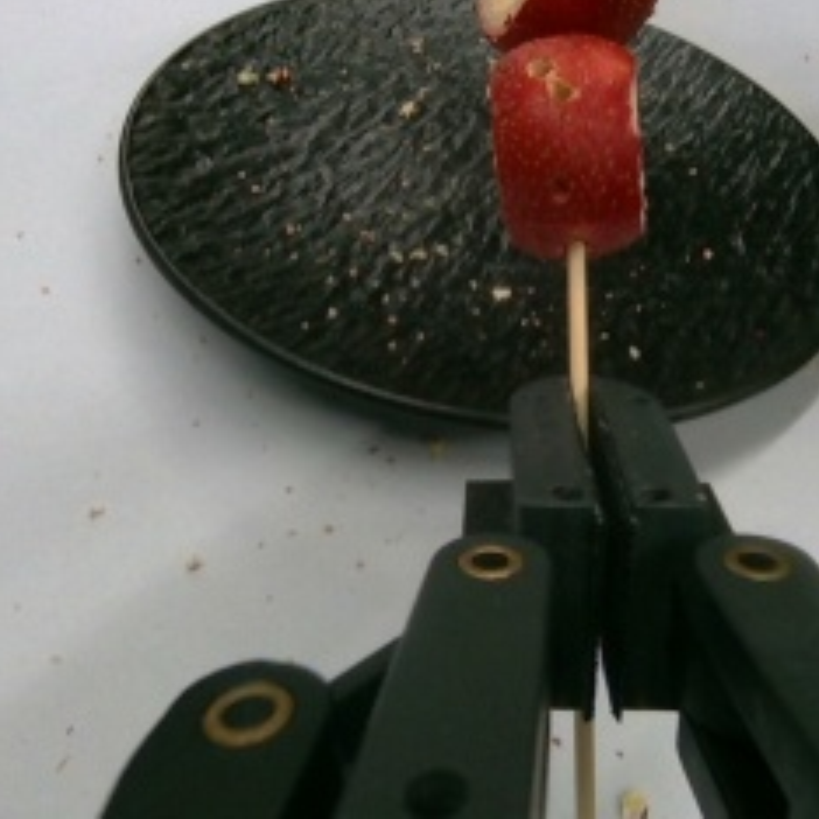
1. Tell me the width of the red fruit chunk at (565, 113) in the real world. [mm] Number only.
18
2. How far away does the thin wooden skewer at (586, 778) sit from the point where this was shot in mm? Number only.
91
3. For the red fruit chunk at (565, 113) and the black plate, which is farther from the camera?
black plate
